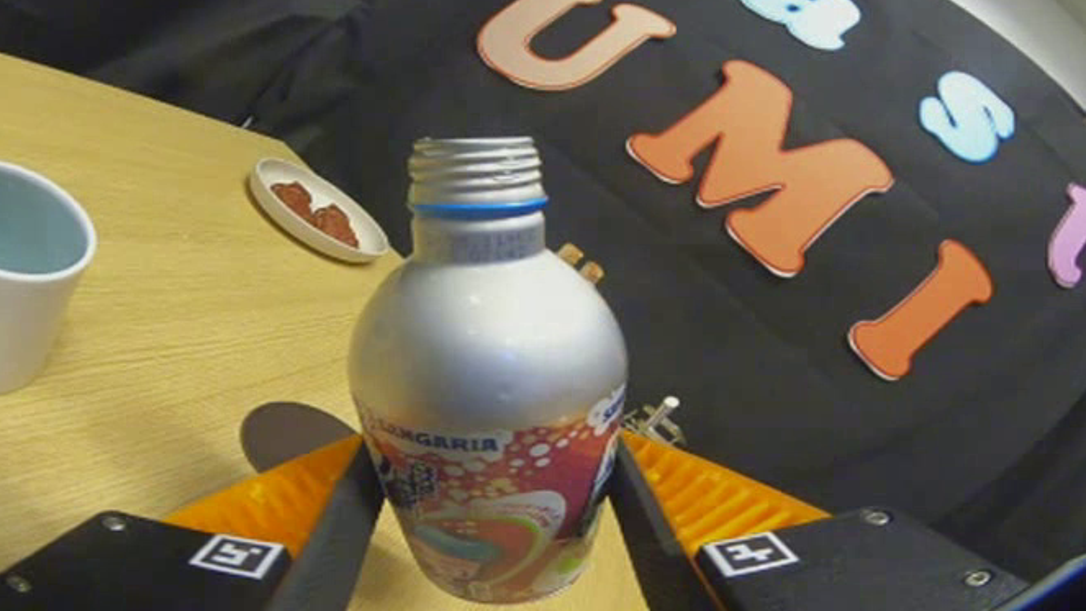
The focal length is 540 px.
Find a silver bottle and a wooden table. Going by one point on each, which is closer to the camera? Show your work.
Silver bottle: at (487, 362), depth ~ 10.1 cm
Wooden table: at (156, 362), depth ~ 24.5 cm
Depths: 10.1 < 24.5
Closer to the camera: silver bottle
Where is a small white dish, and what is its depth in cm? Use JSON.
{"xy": [316, 210], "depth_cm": 61.3}
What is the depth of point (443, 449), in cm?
10.5
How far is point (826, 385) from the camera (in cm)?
62.4
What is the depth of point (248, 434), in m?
0.255
